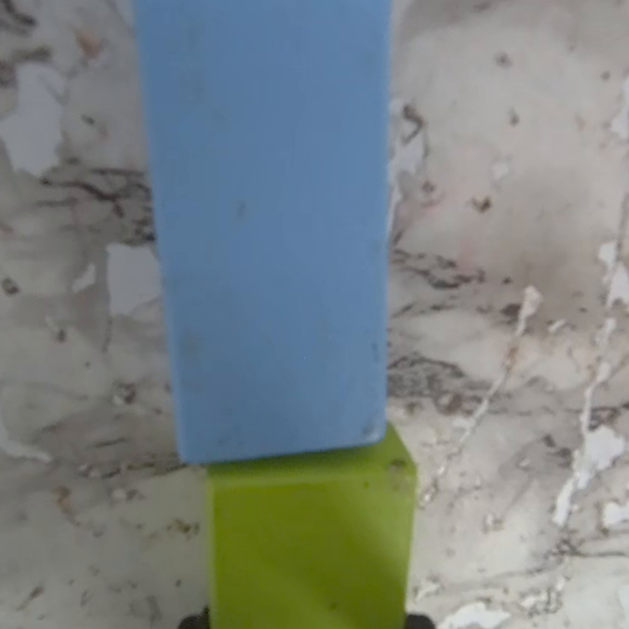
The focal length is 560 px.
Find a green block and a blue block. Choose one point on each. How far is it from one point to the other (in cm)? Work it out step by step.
Green block: at (311, 519), depth ≈ 7.5 cm
Blue block: at (255, 327), depth ≈ 7.1 cm
Offset across the image ≈ 2.5 cm
Depth offset = 7.5 - 7.1 = 0.4 cm
Distance = √(offset across the image² + depth offset²) = √(2.5² + 0.4²) = 2.5 cm
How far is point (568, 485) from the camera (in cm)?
10.4
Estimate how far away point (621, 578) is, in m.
0.113
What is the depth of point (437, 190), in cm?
8.5
